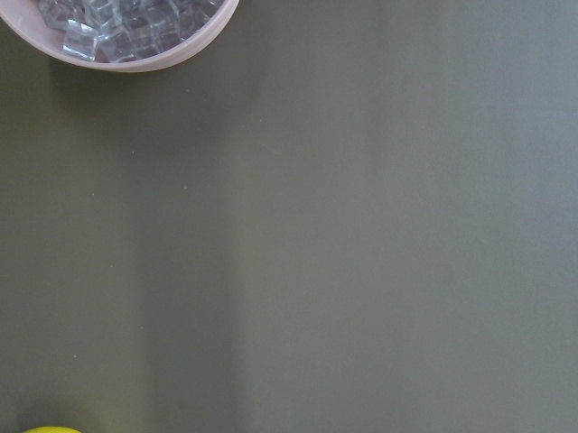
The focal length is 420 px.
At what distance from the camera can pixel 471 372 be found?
1.284 feet

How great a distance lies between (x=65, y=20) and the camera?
0.325 meters

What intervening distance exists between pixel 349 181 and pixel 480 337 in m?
0.190

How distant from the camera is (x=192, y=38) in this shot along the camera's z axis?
0.284 metres

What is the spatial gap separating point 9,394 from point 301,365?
288mm

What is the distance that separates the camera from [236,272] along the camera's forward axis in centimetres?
39.3

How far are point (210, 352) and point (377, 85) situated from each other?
0.962 ft

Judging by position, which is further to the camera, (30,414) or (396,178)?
(30,414)

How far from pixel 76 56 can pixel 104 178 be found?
114 millimetres

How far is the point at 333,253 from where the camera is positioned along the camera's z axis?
0.389 m

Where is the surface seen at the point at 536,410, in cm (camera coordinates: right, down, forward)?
(23.3, 18.5, 39.2)

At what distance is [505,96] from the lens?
0.375 meters

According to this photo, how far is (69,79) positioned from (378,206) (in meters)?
0.310

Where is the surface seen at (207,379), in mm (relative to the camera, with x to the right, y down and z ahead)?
(-79, 158, 400)

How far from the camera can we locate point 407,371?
15.49 inches

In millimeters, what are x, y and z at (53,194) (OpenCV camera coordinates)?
(-223, -20, 393)

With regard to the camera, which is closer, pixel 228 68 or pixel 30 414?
pixel 228 68

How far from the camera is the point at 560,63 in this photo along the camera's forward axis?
0.371m

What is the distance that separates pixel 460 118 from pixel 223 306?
0.278 metres

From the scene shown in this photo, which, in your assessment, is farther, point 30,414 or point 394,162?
point 30,414

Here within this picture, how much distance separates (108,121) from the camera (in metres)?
0.388
